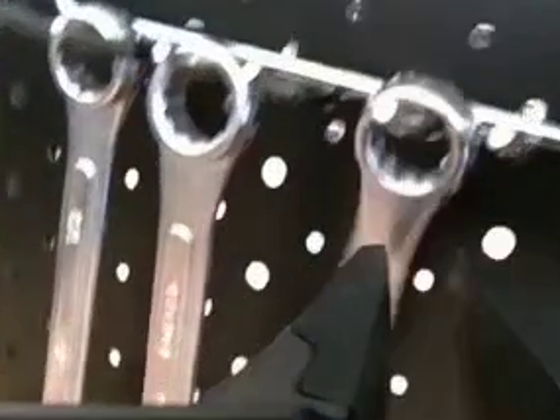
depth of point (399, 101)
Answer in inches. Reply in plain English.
Point (399, 101) has a depth from the camera of 4.6in.
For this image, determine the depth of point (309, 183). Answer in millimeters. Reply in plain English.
Along the camera's viewing axis, point (309, 183) is 141mm out.
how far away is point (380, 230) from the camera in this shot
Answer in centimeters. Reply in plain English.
From where the picture was taken, point (380, 230) is about 12.8cm away.
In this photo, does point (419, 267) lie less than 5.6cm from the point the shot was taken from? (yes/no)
No
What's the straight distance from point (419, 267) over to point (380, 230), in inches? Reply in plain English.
From point (419, 267) to point (380, 230) it is 0.5in.
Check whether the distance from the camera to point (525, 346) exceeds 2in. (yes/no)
Yes
